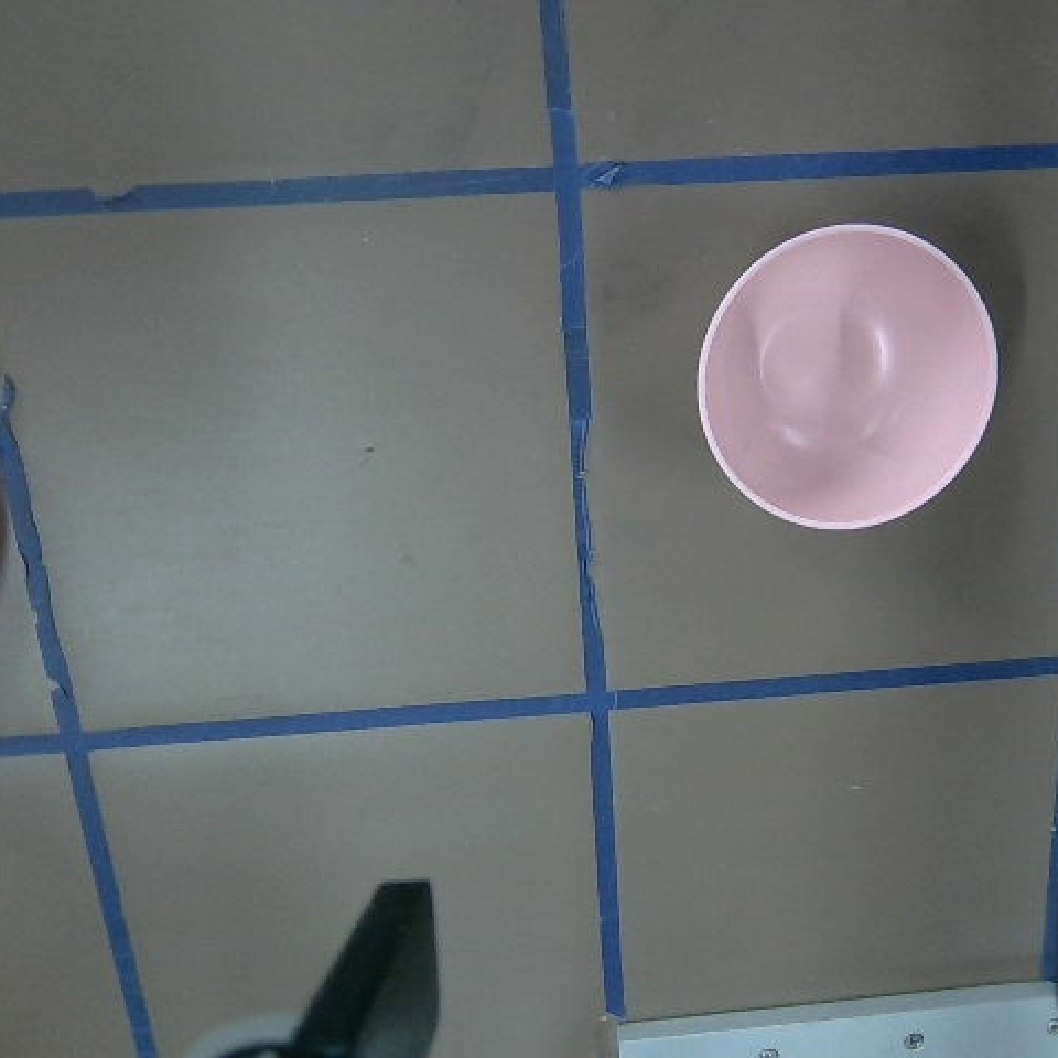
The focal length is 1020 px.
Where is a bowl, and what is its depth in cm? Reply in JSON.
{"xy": [847, 364], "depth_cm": 44.9}
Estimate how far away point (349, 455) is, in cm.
44.4
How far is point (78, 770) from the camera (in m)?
0.475
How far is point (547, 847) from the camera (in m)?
0.508
